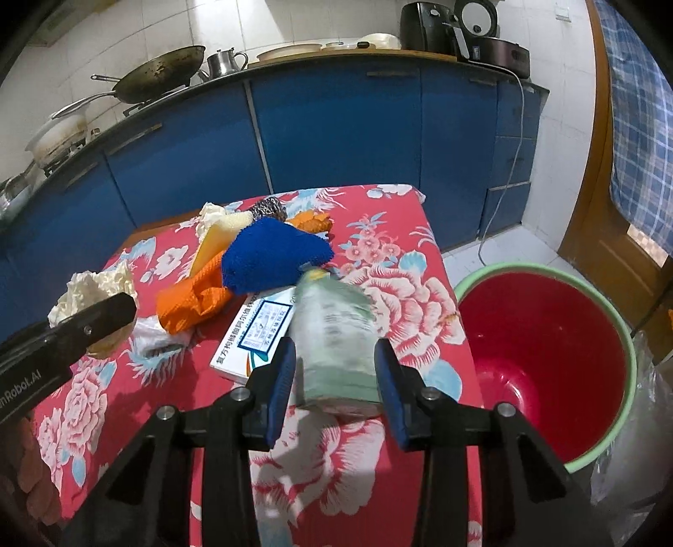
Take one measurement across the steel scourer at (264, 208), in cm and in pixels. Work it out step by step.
True span ≈ 4.6 cm
Opposite edges: (249, 208), (286, 209)
Apparent span = √((286 − 249)² + (209 − 208)²) = 37 px
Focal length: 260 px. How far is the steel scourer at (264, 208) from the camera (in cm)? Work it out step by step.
Distance from the camera = focal length × true span / apparent span = 260 × 4.6 / 37 = 32.3 cm
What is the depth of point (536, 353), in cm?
30.7
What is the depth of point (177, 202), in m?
0.542
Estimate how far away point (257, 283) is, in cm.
19.9
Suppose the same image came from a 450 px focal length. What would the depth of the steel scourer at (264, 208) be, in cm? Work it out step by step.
Distance from the camera = focal length × true span / apparent span = 450 × 4.6 / 37 = 55.9 cm
